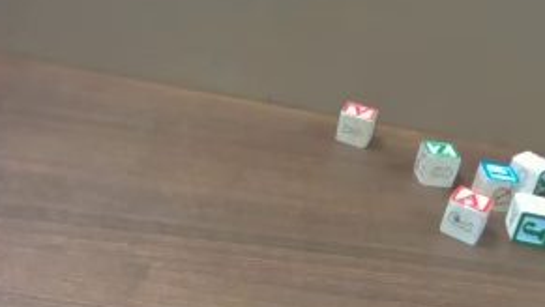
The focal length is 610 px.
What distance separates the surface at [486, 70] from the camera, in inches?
23.0 in
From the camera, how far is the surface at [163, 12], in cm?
60.8 cm
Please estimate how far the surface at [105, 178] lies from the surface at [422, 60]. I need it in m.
0.314 m
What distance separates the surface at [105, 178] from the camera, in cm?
46.4 cm
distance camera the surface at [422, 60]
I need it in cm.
59.0 cm
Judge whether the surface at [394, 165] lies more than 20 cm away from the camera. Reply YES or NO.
YES
